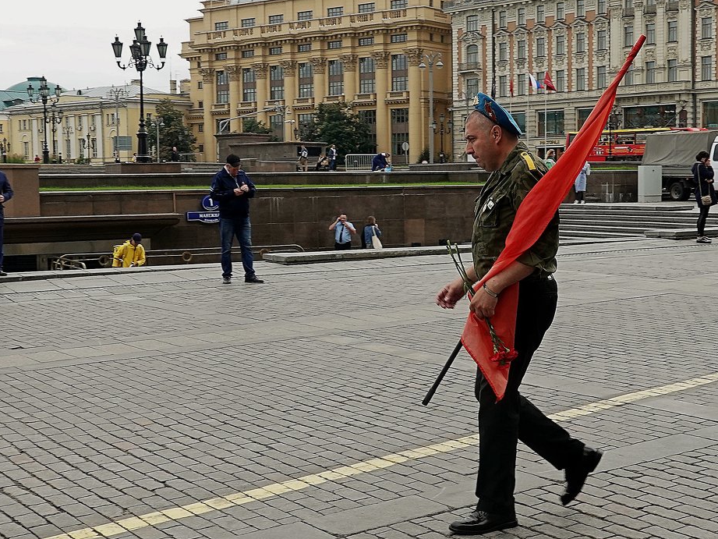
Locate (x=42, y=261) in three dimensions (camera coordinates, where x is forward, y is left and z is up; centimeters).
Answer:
(2398, 722, 18)

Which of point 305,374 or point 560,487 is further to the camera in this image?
point 305,374

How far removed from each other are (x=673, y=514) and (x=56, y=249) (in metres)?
20.8

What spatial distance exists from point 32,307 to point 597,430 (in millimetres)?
8357

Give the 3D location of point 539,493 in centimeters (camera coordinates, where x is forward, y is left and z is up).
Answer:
(504, -87, -108)

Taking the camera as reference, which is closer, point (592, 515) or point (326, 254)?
point (592, 515)

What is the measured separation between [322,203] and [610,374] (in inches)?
736

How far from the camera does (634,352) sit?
8879mm

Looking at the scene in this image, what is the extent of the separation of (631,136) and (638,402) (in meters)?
57.3

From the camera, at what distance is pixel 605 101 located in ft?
14.7

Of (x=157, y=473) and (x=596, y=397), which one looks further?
(x=596, y=397)

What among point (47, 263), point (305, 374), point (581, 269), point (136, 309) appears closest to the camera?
point (305, 374)

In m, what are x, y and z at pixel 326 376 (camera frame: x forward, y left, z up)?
(8.12, 0.25, -0.83)

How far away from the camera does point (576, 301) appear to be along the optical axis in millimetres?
12475

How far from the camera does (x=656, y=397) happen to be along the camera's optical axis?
7102 millimetres

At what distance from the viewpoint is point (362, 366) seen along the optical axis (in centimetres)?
854

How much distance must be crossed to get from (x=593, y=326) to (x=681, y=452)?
4850 millimetres

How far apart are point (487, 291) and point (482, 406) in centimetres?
54

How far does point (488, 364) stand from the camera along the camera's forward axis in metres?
4.37

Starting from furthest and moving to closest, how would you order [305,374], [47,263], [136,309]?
[47,263], [136,309], [305,374]

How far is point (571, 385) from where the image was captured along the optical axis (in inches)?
298

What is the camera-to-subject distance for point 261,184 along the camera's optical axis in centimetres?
2929

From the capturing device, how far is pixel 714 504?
4.80 meters
